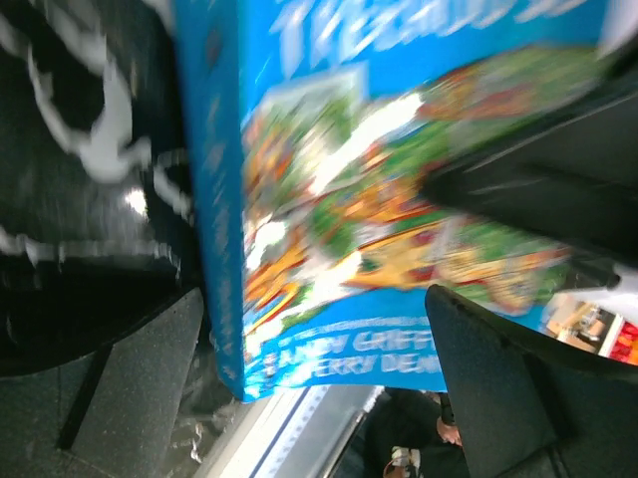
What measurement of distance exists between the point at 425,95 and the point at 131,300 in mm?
116

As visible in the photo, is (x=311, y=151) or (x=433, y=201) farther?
(x=433, y=201)

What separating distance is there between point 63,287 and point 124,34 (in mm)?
66

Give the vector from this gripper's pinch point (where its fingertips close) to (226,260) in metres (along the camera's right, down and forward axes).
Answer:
(-0.029, -0.014, -0.022)

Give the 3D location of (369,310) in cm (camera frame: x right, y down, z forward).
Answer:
(2.1, 2.9, 16.5)

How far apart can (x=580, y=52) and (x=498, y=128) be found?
33mm

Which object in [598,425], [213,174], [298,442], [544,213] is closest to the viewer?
[598,425]

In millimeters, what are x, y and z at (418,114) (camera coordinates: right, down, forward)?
(32, -42, 127)

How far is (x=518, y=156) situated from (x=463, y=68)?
3.4cm

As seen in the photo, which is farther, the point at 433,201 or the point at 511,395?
the point at 433,201

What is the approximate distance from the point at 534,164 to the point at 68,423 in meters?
0.143

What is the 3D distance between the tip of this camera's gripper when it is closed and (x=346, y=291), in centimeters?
1.5

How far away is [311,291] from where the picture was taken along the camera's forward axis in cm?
15.1

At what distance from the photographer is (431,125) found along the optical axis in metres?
0.130

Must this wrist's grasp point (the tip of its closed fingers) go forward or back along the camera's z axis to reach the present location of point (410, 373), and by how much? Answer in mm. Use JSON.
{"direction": "forward", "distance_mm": 24}

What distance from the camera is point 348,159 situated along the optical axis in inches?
4.99

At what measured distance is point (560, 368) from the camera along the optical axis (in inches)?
2.78

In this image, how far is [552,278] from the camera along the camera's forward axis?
15.8 cm

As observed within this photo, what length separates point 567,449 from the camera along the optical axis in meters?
0.068

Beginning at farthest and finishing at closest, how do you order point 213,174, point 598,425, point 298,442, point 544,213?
1. point 298,442
2. point 544,213
3. point 213,174
4. point 598,425

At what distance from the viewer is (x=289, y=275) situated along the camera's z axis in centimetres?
14.0

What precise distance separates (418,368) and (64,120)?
0.514 ft

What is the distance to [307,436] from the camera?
42.2cm

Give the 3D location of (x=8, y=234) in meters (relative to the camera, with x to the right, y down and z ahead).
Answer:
(-0.070, -0.002, 0.086)

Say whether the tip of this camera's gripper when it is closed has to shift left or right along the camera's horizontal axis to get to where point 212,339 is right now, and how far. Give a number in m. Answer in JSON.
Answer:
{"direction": "left", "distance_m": 0.046}

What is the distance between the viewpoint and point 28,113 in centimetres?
7.9

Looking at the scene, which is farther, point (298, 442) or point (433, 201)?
point (298, 442)
